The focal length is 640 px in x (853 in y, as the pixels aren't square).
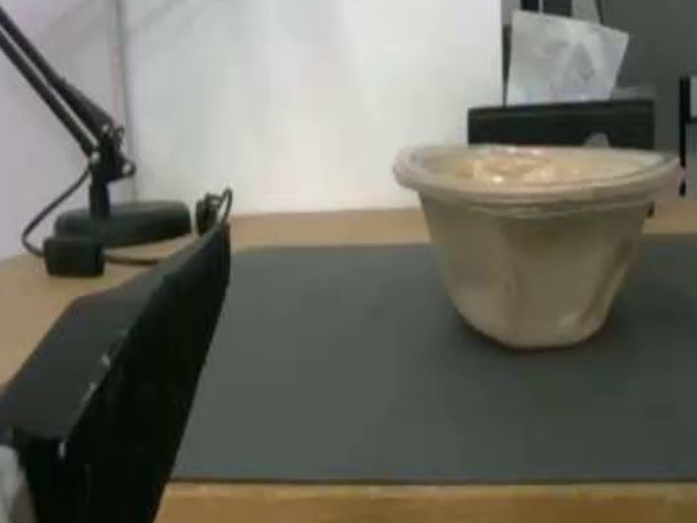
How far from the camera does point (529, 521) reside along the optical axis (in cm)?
20.7

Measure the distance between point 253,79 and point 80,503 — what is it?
85.2 cm

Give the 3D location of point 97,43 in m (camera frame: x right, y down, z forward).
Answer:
(-0.339, -0.223, 0.912)

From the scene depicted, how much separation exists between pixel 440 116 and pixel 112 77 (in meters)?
0.453

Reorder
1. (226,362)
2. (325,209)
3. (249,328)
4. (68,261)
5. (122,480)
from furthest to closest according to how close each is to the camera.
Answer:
(325,209) > (68,261) > (249,328) > (226,362) > (122,480)

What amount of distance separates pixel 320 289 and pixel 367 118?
43.3cm

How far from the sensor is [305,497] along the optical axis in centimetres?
22.3

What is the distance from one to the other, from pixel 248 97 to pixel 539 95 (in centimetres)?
40.8

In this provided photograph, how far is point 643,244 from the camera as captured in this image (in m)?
0.520

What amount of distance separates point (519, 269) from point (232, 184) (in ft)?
2.270

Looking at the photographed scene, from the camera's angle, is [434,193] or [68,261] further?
[68,261]

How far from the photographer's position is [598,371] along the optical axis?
0.930 ft

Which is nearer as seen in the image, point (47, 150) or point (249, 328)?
point (249, 328)

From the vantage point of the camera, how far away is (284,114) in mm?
898

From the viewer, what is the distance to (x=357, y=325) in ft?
1.244

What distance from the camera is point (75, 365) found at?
0.091m

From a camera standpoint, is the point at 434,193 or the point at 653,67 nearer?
the point at 434,193

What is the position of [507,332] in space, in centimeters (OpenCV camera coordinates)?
(7.8, 2.6, 30.6)

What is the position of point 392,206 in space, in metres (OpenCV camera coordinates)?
(0.062, -0.057, 0.878)

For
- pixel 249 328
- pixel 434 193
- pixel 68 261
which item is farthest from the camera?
pixel 68 261

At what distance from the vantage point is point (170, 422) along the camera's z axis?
0.109 m

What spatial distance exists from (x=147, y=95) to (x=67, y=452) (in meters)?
0.916

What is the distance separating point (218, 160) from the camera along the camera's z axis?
3.040 feet
